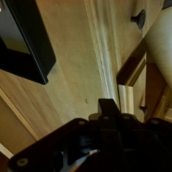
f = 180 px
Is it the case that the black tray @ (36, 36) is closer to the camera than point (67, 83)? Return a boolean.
True

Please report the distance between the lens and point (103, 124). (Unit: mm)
Its depth is about 119 mm.

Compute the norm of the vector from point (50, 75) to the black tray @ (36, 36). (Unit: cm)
It's about 11.8 cm.

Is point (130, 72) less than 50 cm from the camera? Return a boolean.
True

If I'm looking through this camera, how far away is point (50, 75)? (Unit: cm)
The camera is 36.3 cm from point (50, 75).

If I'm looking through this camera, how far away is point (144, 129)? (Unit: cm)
Close to 10.8 cm.

